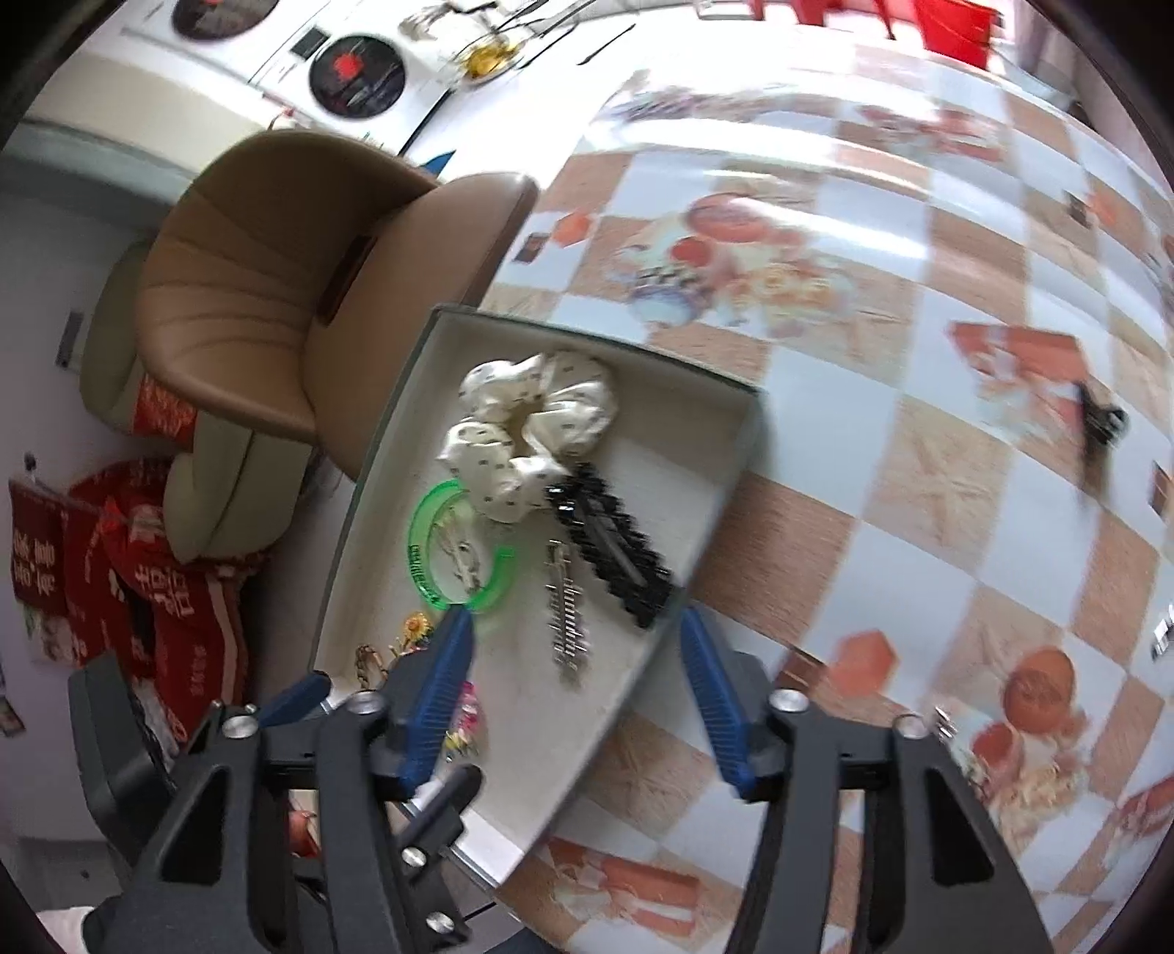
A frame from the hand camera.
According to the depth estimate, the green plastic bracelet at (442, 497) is 26.6 cm from the camera.
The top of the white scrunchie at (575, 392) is 6.1 cm above the table.
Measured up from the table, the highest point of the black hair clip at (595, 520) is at 2.4 cm.
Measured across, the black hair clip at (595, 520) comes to 2.6 cm.
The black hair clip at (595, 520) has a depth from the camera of 20.4 cm.
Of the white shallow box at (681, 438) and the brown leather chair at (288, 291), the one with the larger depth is the brown leather chair.
